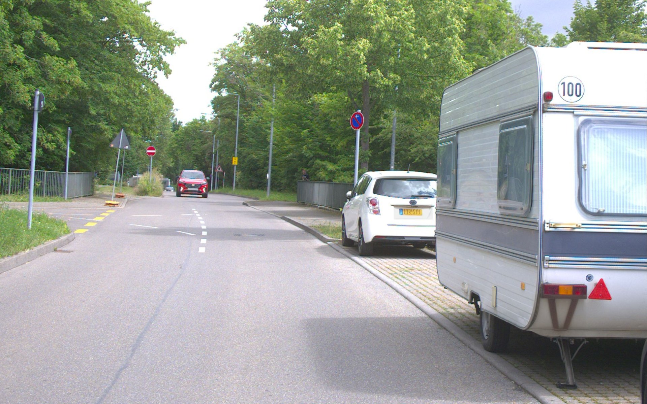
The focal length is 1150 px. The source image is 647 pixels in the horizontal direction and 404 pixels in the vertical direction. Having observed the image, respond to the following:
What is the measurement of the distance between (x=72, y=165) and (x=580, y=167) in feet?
144

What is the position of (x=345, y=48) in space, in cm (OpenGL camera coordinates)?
(54, 339, -2642)

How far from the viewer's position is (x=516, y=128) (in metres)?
8.83

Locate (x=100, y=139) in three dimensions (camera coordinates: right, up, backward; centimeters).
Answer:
(-944, 249, -4949)

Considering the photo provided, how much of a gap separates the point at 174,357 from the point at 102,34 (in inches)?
1587

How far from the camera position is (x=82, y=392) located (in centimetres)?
828

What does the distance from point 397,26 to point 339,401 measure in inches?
752

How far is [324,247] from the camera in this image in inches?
964

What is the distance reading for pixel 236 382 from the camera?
8.74 m

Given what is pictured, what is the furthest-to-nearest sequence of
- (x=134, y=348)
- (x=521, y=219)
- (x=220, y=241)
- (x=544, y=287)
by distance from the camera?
(x=220, y=241), (x=134, y=348), (x=521, y=219), (x=544, y=287)

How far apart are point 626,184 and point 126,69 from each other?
45.7 meters

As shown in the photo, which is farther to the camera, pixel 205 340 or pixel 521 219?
pixel 205 340

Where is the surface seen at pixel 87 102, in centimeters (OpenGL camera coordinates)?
(-1037, 422, -5124)

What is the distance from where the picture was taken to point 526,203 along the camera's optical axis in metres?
8.65

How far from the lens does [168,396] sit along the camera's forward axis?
26.7 ft

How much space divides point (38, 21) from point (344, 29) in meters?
21.7

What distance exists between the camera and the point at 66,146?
49.2 metres

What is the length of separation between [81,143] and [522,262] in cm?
4288

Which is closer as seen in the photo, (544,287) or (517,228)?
(544,287)

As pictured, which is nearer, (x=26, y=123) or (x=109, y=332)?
(x=109, y=332)

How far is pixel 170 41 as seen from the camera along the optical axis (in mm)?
52926

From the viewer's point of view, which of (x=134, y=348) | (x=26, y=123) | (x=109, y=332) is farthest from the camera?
(x=26, y=123)

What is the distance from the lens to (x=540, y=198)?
8359 millimetres
